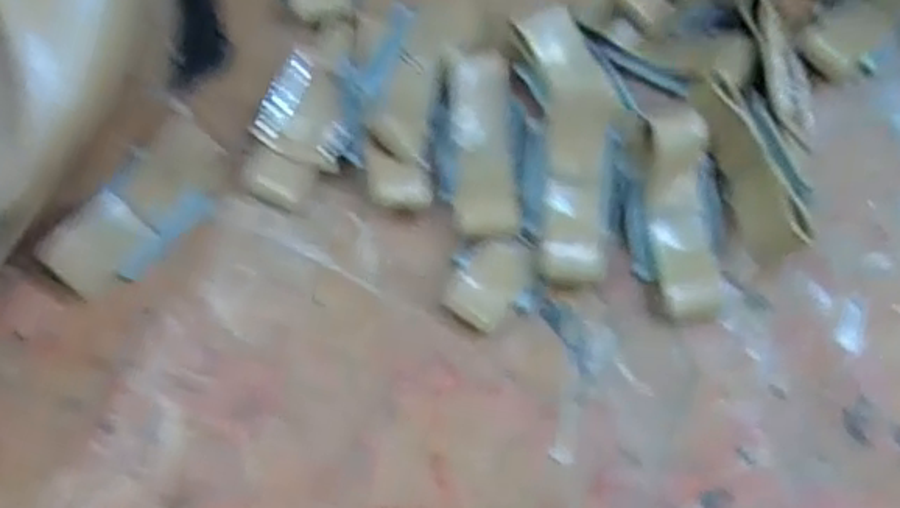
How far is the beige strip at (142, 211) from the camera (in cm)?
31.9
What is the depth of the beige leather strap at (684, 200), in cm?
30.9
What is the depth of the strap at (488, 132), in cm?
31.8
